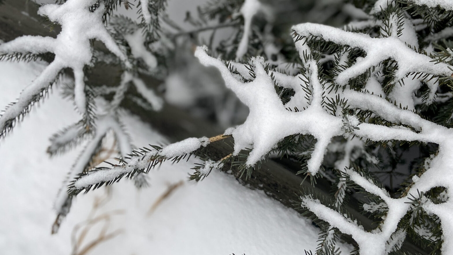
**What's the biggest dimension of the snow-capped branch tip at <139, 163>?
1. 30.4 cm 2. 17.9 cm**
2

